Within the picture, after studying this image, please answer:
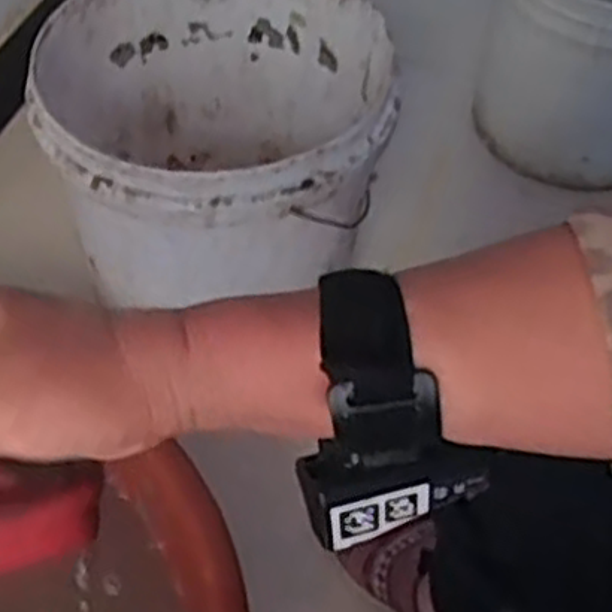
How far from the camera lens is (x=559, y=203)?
3.599 ft

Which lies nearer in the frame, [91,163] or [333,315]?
[333,315]

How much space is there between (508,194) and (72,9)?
54.4cm

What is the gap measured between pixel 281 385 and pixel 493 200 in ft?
2.641

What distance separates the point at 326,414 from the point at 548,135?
78.6 cm

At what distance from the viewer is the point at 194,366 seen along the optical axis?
305 millimetres

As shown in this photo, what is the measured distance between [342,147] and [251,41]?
0.241 m

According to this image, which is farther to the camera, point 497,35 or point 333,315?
point 497,35

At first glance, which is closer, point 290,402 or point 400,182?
point 290,402

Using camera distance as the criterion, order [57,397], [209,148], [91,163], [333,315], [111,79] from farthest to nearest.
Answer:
1. [209,148]
2. [111,79]
3. [91,163]
4. [333,315]
5. [57,397]

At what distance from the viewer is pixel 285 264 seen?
2.581ft

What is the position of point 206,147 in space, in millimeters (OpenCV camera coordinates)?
(-102, -163, 973)

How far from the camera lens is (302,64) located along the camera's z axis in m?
0.881

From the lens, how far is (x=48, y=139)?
0.688 m

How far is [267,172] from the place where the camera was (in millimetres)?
654

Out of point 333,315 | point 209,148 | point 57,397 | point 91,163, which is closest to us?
point 57,397

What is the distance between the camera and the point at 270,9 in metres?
0.840

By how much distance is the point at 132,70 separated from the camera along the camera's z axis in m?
0.865

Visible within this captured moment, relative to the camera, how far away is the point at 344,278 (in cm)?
33.8

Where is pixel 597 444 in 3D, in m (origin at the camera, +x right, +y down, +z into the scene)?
(0.099, 0.046, 0.345)

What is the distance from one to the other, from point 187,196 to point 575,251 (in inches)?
14.65

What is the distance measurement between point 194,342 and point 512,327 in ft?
0.340

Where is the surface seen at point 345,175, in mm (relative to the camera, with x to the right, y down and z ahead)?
(28, -94, 693)
